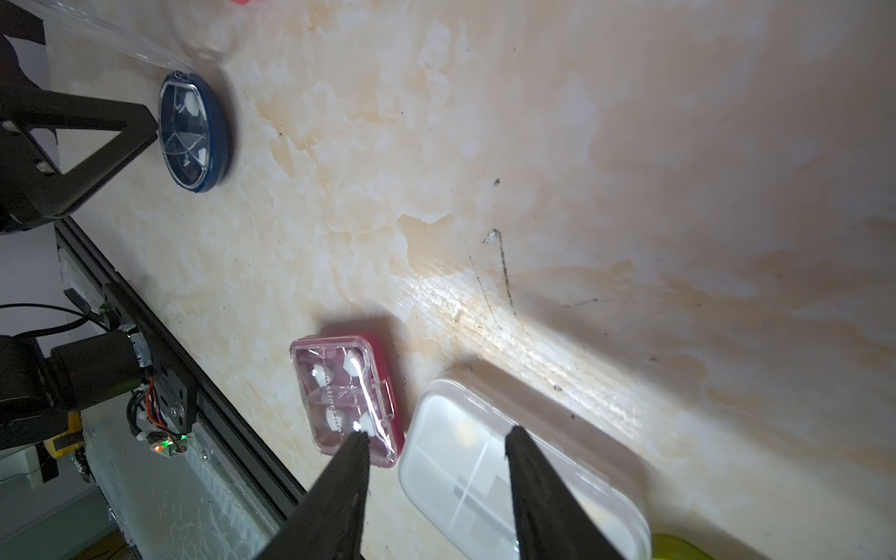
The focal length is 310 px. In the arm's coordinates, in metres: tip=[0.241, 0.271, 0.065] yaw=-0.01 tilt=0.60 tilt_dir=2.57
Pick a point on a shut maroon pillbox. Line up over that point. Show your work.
Shut maroon pillbox: at (339, 393)
Spot straight below the gripper: (503, 374)
Offset right in the image ≈ -0.087 m
Offset up in the image ≈ -0.023 m
Image right, in the arm's axes = (cos(yaw), sin(yaw)) = (cos(-0.01), sin(-0.01)) = (1.000, -0.010)
Image up, in the arm's axes = (-sin(yaw), cos(yaw)) = (0.010, 1.000)
Move = offset right * image right + offset up * image up = -0.087 * (1.000, -0.010) + (-0.023) * (0.010, 1.000) = (-0.087, -0.022) m
Goal = tip + move = (0.241, 0.271) + (-0.087, -0.022) = (0.154, 0.249) m
Length of the move = sqrt((-0.087)^2 + (-0.022)^2) = 0.090 m
Already lined up (within 0.02 m)? 0.090 >= 0.02, so no
